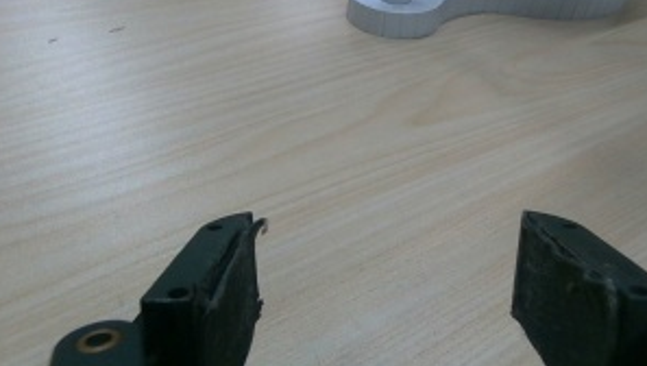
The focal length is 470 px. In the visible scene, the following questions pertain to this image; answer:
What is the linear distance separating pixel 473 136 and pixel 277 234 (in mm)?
109

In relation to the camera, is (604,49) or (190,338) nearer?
(190,338)

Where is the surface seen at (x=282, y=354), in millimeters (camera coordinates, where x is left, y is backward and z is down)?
(12, -136, 50)

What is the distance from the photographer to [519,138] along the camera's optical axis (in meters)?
0.223

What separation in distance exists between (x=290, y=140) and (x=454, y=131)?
0.255ft

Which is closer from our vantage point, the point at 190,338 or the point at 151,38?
the point at 190,338

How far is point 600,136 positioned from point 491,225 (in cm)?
9.6

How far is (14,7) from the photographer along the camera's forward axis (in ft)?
0.961

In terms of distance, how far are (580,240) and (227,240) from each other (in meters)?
0.065

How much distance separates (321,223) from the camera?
6.87 inches

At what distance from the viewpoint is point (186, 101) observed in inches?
9.02

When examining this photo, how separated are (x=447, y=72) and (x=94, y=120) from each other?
18.0 centimetres

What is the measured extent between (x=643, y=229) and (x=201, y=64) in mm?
221

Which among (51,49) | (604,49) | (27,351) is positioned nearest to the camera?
(27,351)

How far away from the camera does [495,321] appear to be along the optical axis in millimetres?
146

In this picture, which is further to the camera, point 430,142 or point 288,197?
point 430,142

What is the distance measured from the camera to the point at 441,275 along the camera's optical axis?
0.522ft

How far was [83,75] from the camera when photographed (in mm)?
241

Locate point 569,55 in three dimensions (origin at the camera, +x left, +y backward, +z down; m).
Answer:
(-0.154, -0.291, -0.080)

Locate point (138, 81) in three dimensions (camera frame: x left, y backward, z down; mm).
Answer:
(90, -239, -49)

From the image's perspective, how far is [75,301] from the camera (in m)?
0.146

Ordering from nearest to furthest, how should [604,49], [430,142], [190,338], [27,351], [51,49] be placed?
1. [190,338]
2. [27,351]
3. [430,142]
4. [51,49]
5. [604,49]

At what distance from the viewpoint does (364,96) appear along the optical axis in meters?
0.242
